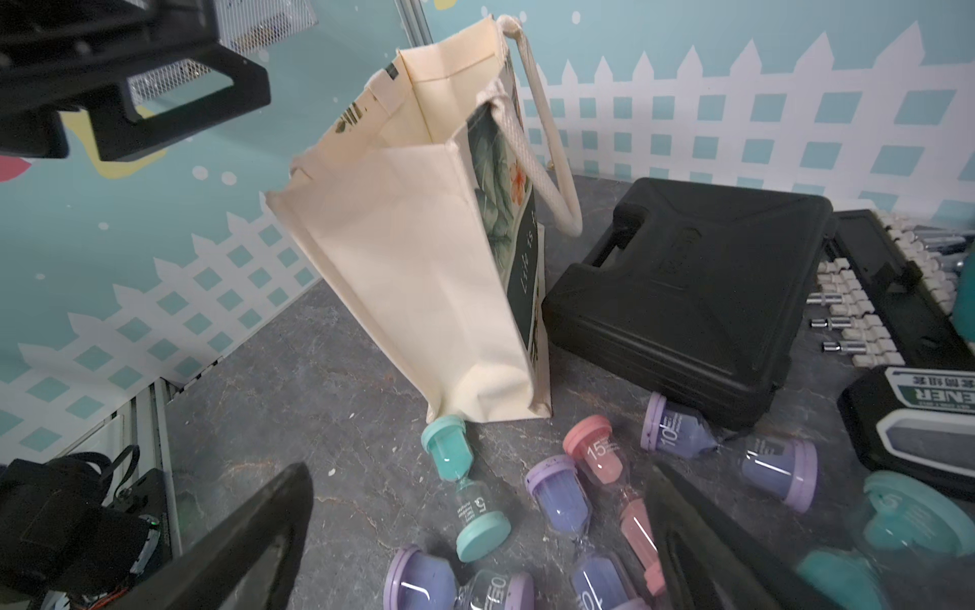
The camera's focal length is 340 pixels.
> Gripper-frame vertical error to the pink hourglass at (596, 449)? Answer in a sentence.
For the arm to point straight at the pink hourglass at (596, 449), its up/down shift in the tool frame is 12.8 centimetres down.
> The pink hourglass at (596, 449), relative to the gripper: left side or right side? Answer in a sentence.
To center on the pink hourglass at (596, 449), the arm must translate right.
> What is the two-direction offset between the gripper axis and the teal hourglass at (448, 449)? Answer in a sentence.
To center the teal hourglass at (448, 449) on the tool axis, the gripper moves 3.0 centimetres left and 16.3 centimetres down.
